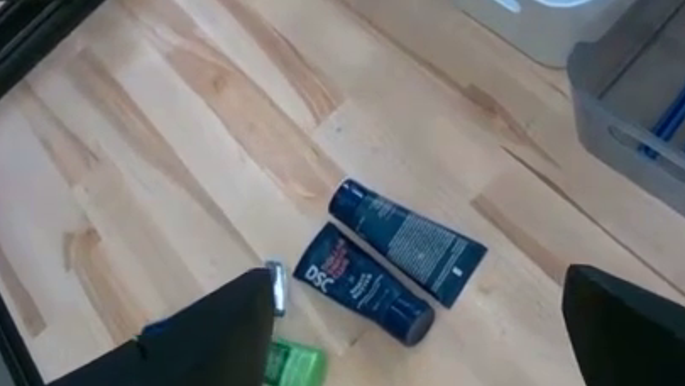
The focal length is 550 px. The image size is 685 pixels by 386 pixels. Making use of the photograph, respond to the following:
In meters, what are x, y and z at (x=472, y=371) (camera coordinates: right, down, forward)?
(0.079, 0.108, 0.327)

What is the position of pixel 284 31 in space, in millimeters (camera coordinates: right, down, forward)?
(-47, -135, 469)

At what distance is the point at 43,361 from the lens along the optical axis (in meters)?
0.434

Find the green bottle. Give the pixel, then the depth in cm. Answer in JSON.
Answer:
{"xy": [293, 371], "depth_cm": 33.7}

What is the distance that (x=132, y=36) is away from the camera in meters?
0.526

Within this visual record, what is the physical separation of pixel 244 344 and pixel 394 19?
38.7cm

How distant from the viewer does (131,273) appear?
434 mm

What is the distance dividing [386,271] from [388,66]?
163 mm

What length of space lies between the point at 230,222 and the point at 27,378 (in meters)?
0.196

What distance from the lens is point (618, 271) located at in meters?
0.318

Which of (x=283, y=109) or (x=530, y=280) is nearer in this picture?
(x=530, y=280)

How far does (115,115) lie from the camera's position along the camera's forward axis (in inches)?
19.62

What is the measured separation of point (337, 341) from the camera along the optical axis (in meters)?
0.362

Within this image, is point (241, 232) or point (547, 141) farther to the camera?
point (241, 232)

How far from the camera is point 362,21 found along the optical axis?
44.7 cm

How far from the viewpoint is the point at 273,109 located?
44.5cm

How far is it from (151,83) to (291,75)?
13.5cm

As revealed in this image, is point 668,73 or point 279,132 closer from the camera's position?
point 668,73
